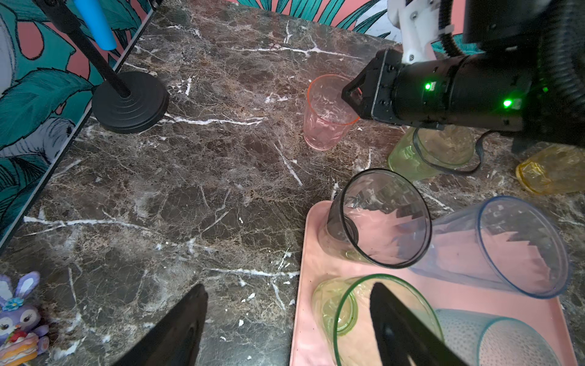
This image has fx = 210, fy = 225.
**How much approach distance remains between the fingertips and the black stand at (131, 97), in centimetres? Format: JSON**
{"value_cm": 29.9}

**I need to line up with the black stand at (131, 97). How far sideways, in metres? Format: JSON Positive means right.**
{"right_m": -0.251}

